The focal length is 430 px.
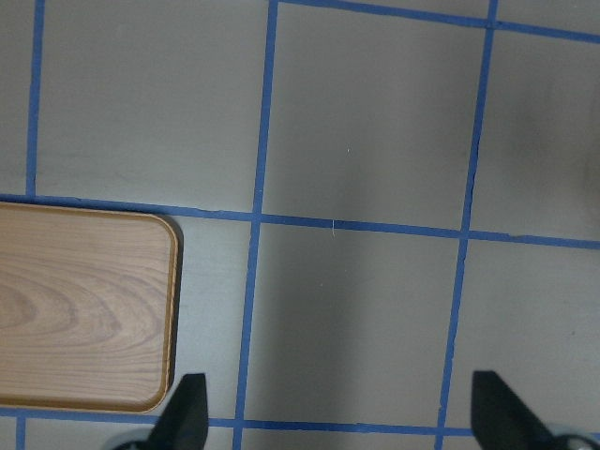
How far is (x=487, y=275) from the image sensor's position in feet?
1.677

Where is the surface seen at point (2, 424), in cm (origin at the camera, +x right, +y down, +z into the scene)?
(-33.8, 22.4, 48.1)

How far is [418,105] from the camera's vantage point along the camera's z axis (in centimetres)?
49.0

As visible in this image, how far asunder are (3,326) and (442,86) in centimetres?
55.4

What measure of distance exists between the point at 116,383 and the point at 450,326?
0.389m

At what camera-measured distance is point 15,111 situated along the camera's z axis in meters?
0.458

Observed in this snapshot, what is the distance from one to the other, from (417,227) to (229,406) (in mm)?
300

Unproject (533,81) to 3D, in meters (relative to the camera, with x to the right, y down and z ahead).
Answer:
(0.264, -0.165, 0.498)

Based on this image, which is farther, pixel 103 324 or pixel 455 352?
pixel 455 352

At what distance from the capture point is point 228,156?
1.570 feet

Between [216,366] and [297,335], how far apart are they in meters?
0.099

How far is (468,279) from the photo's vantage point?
51.0 centimetres

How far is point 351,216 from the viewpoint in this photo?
1.620 ft

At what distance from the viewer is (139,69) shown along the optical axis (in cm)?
46.4

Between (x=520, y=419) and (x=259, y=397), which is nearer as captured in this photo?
(x=520, y=419)

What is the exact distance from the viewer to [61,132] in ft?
1.519

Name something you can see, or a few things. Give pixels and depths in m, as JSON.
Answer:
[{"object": "wooden tray", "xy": [76, 309], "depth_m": 0.476}]

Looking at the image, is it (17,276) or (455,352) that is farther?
(455,352)
